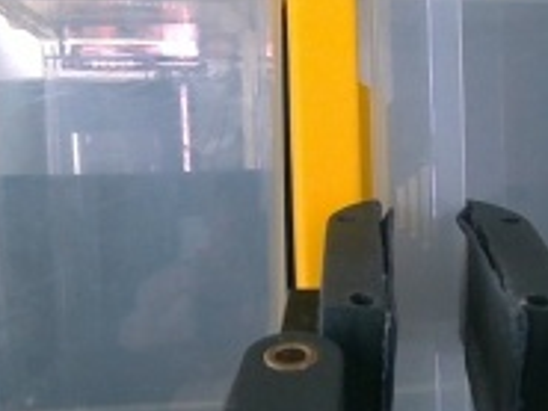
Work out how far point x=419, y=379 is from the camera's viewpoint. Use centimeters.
About 8.8 cm.
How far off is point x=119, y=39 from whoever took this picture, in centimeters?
About 17.2 cm.
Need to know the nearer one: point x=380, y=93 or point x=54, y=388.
Point x=380, y=93.
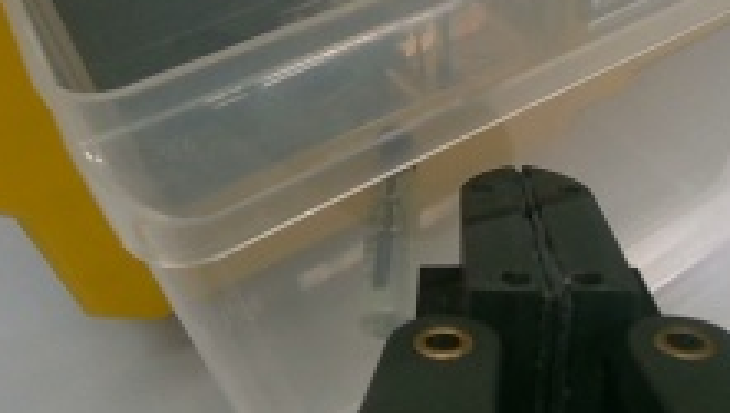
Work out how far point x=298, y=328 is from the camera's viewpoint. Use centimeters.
About 10.9 cm.
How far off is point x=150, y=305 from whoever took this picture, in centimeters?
About 16.2 cm.
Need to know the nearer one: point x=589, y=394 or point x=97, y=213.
Point x=589, y=394.
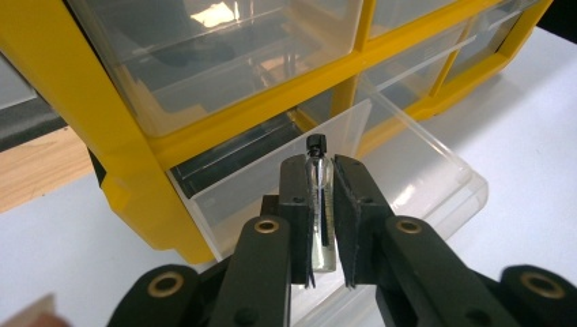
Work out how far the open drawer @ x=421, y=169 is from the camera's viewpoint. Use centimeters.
About 26.2 cm.
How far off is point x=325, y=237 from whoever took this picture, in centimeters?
About 8.7 cm.
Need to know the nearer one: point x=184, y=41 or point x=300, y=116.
Point x=184, y=41.
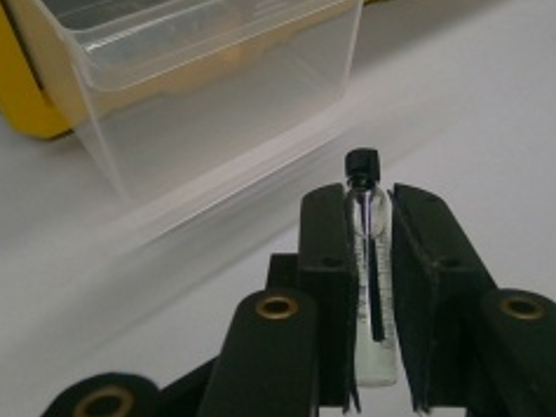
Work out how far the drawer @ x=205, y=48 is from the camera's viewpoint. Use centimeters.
About 15.2 cm.
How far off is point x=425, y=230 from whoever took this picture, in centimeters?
About 8.4 cm.
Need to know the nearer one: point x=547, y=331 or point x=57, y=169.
Point x=547, y=331.
